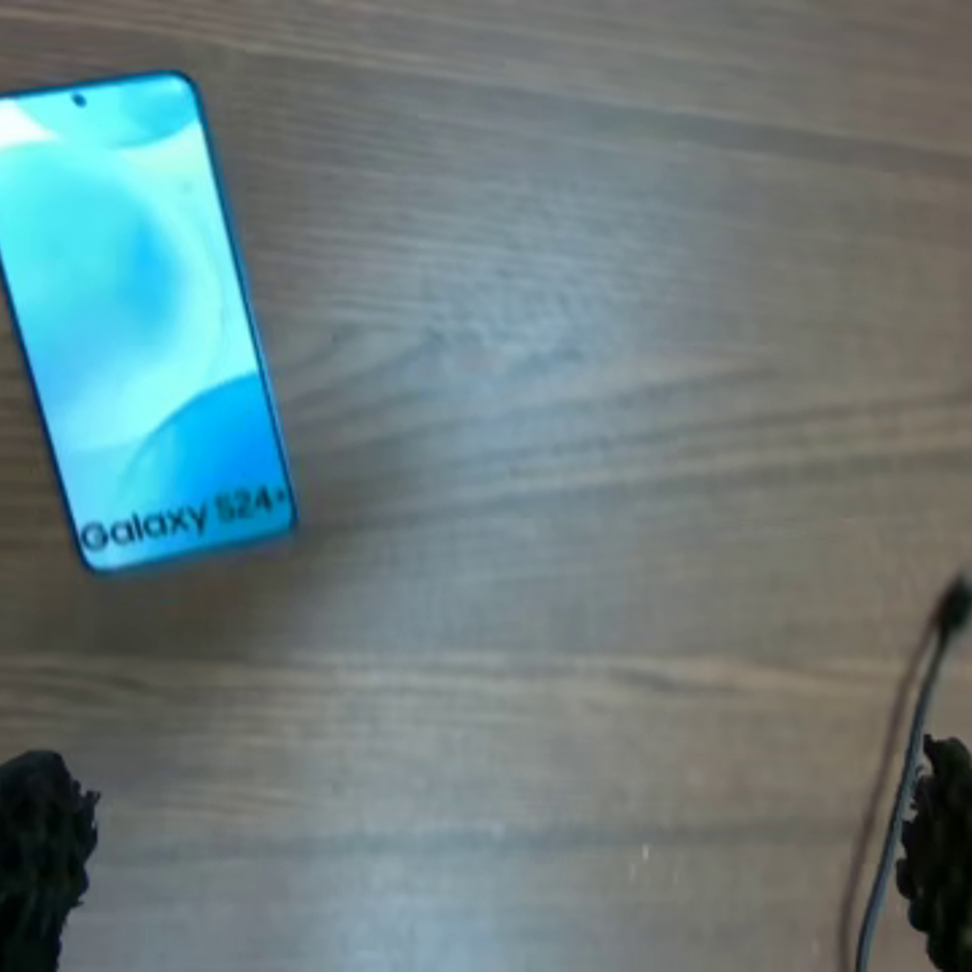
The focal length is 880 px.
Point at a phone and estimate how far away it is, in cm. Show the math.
Pixel: (128, 319)
Edges: (72, 88), (195, 552)
Size in the image = sqrt((195 - 72)^2 + (552 - 88)^2) = 480 px
True size ≈ 15.6 cm
Depth = focal length * true size / size in the image = 880 * 15.6 / 480 = 28.6 cm
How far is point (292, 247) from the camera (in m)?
0.308
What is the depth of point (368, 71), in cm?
30.5
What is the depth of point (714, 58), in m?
0.330
